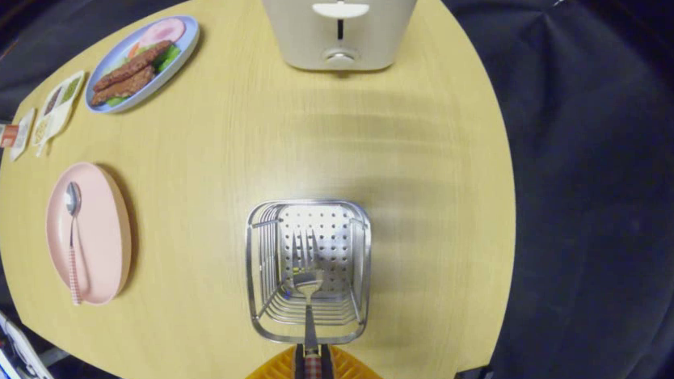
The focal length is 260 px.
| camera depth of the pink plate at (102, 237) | 0.233 meters. |
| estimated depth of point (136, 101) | 0.237 meters. |
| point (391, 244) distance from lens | 0.247 meters. |
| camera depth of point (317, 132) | 0.263 meters. |
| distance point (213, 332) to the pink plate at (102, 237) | 0.212 meters. |
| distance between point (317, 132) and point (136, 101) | 0.242 meters. |
